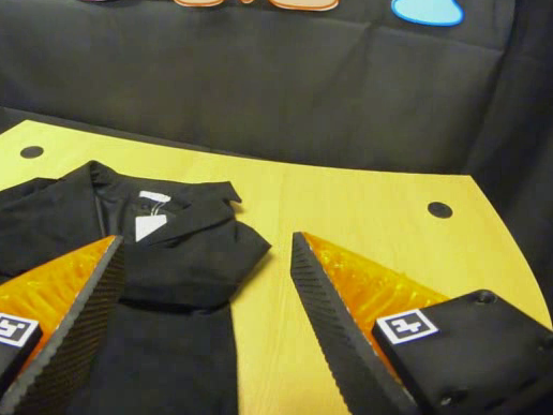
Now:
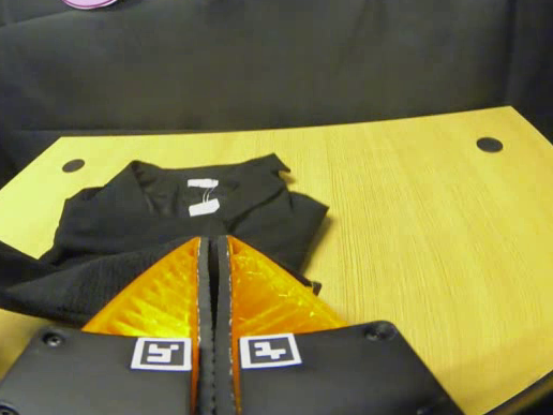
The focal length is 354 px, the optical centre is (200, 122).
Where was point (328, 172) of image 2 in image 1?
[278, 209]
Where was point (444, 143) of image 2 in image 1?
[396, 200]
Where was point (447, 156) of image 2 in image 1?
[396, 213]
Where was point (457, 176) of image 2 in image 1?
[400, 235]
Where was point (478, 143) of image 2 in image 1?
[429, 206]
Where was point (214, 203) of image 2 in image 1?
[162, 218]
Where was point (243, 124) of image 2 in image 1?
[207, 146]
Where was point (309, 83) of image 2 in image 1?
[277, 116]
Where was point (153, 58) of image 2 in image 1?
[133, 62]
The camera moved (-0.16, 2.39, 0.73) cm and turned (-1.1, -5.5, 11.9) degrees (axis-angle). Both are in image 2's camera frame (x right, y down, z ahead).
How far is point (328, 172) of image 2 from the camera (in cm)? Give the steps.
Match in image 1: (278, 209)
Lens distortion: too large to triangulate
Depth ≈ 55.4 cm
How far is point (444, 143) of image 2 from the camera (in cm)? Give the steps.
Match in image 1: (396, 200)
Lens distortion: too large to triangulate
Depth ≈ 55.0 cm
